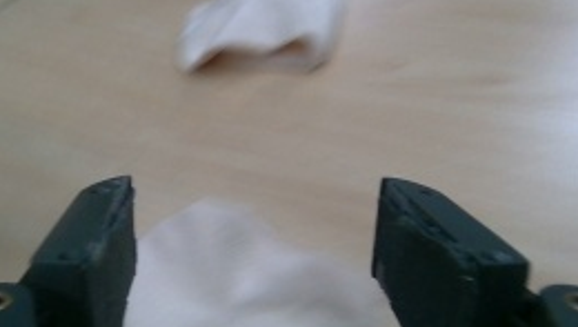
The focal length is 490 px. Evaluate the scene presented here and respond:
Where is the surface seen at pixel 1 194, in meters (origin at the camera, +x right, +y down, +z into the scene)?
(-0.148, 0.016, 0.230)

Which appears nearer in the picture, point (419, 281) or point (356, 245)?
point (419, 281)

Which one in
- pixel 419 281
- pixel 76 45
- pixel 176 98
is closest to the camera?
pixel 419 281

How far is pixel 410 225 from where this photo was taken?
86 mm

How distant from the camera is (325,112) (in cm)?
24.9

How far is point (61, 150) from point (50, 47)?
12.3 centimetres

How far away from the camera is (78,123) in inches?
10.44

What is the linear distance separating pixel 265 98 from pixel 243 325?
5.29 inches

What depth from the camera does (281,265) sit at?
187 millimetres

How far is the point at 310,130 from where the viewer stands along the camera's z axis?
0.241 meters

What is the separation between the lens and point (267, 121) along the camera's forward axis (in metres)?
0.248

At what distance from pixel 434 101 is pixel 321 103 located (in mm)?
54

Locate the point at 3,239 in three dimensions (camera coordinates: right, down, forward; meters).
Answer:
(-0.133, 0.035, 0.208)

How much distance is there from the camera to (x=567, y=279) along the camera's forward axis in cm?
17.5

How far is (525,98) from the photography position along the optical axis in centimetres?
24.1

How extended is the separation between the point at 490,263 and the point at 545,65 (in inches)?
8.50

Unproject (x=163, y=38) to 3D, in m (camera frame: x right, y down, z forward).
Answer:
(-0.085, -0.084, 0.321)

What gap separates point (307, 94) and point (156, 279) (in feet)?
0.417

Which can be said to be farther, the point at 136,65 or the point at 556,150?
the point at 136,65

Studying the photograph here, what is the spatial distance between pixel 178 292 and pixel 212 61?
15.9 cm

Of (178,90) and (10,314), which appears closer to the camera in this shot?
(10,314)

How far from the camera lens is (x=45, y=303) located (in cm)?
6.4

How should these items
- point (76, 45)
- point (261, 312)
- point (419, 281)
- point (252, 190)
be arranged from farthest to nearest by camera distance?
point (76, 45) > point (252, 190) > point (261, 312) > point (419, 281)
